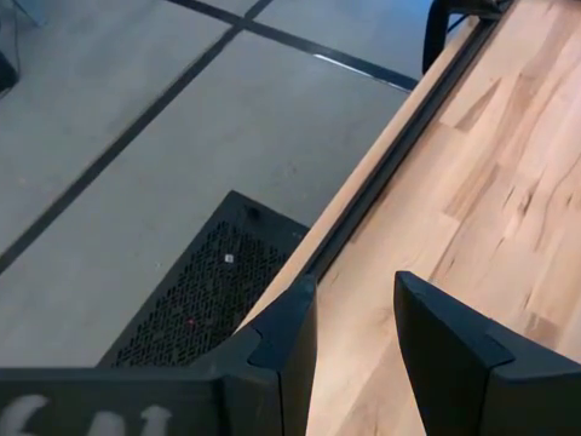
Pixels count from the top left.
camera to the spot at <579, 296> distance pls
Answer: Approximately 36.1 cm.
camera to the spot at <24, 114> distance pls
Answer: Approximately 212.9 cm.
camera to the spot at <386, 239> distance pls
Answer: Approximately 43.3 cm.
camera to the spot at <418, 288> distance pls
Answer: Approximately 9.2 cm.
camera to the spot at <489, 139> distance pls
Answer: Approximately 46.6 cm.
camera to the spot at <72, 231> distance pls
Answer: Approximately 166.7 cm.
